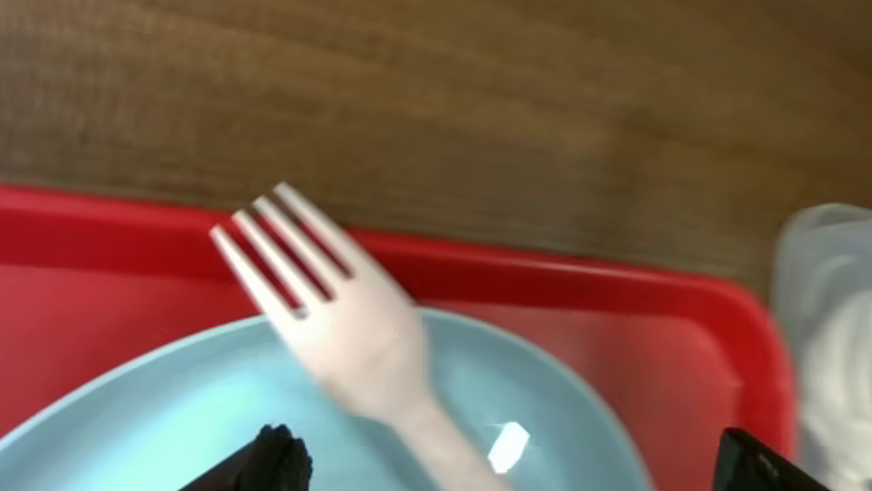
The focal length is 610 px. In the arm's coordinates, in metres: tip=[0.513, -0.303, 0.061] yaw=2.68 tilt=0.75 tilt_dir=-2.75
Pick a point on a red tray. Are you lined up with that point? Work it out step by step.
Red tray: at (67, 279)
Where the gripper would land if lowered straight down: (408, 415)
Error right in the image ≈ -0.064 m
Error up in the image ≈ 0.028 m
Image right, in the arm's axes = (cos(yaw), sin(yaw)) = (cos(2.68), sin(2.68)) = (-0.895, 0.445)
Image up, in the arm's axes = (-sin(yaw), cos(yaw)) = (-0.445, -0.895)
Move = error right × image right + error up × image up = -0.064 × (-0.895, 0.445) + 0.028 × (-0.445, -0.895) = (0.045, -0.054) m
Target = tip + move = (0.513, -0.303) + (0.045, -0.054) = (0.558, -0.357) m
Distance to move = √(0.045² + (-0.054)²) = 0.070 m
Lined up (within 0.02 m)? 0.070 ≥ 0.02, so no
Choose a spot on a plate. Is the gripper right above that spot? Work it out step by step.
Plate: at (116, 447)
Where the gripper would land if lowered straight down: (408, 415)
Error right in the image ≈ -0.054 m
Error up in the image ≈ -0.006 m
Image right, in the arm's axes = (cos(yaw), sin(yaw)) = (cos(2.68), sin(2.68)) = (-0.895, 0.445)
Image up, in the arm's axes = (-sin(yaw), cos(yaw)) = (-0.445, -0.895)
Move = error right × image right + error up × image up = -0.054 × (-0.895, 0.445) + (-0.006) × (-0.445, -0.895) = (0.051, -0.019) m
Target = tip + move = (0.513, -0.303) + (0.051, -0.019) = (0.564, -0.322) m
Distance to move = √(0.051² + (-0.019)²) = 0.054 m
Lined up (within 0.02 m)? 0.054 ≥ 0.02, so no
